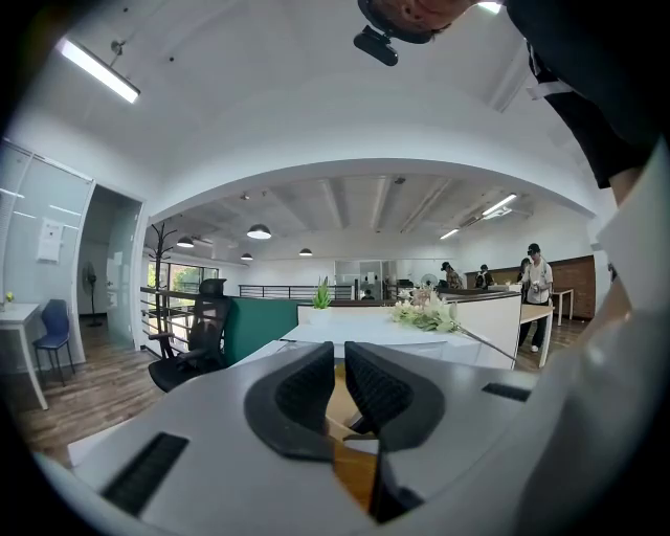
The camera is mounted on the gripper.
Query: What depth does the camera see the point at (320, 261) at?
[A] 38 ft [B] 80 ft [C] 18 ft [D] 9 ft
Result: C
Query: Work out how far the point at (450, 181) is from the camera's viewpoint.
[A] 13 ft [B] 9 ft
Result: B
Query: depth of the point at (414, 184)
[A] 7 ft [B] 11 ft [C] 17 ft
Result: B
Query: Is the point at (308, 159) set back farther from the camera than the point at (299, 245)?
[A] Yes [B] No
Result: B
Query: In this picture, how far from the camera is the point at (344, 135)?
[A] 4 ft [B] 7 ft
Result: A
